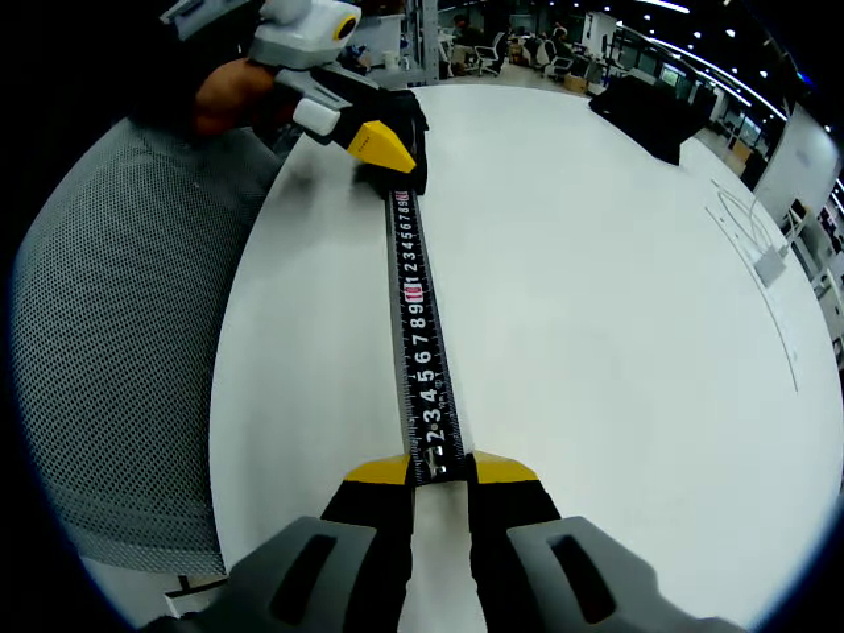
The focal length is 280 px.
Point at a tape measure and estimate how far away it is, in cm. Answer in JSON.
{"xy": [426, 396], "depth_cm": 12.9}
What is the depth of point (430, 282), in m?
0.163
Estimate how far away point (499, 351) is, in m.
0.152
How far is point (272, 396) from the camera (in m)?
0.143
